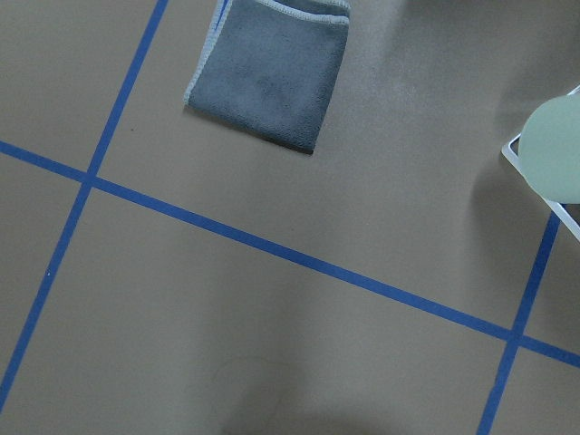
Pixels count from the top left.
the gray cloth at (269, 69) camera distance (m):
0.370
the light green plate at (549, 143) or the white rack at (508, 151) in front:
light green plate
